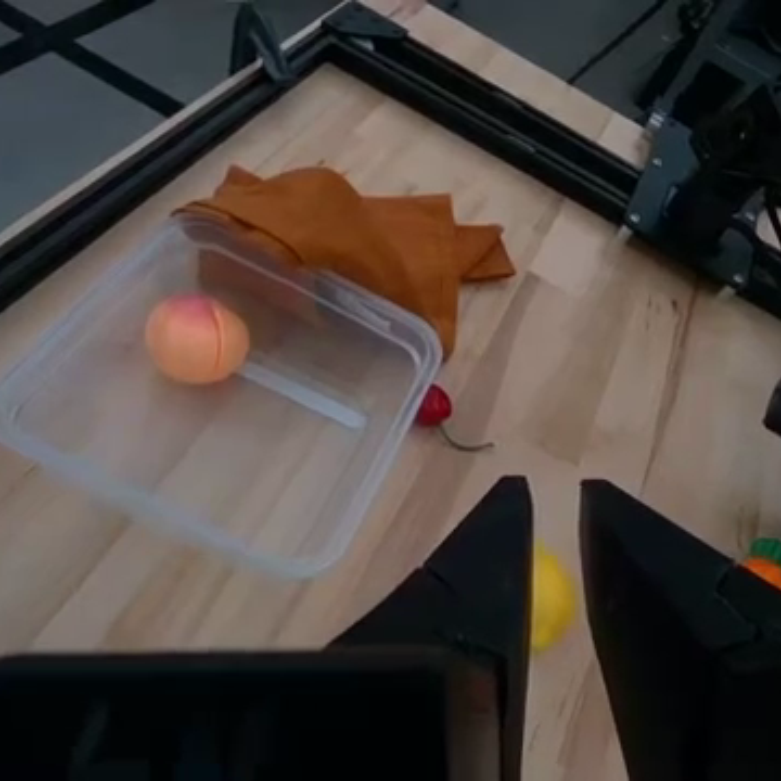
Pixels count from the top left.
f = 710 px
How far away does the pink-orange fruit sit from the point where this was shot? If something is missing from the image, reply "null". -> 37.3 cm, roughly.
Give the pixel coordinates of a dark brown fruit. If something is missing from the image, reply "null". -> null
